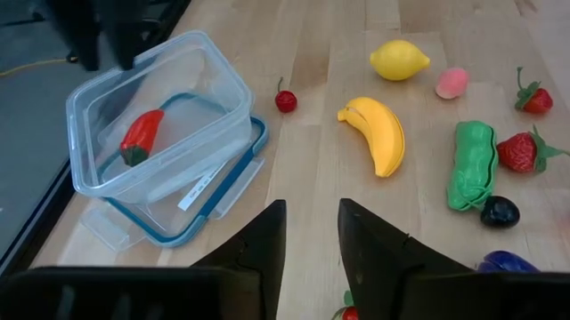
How far are the pincers' tips from the red pepper (cm)? Leave out the unit. 27.6
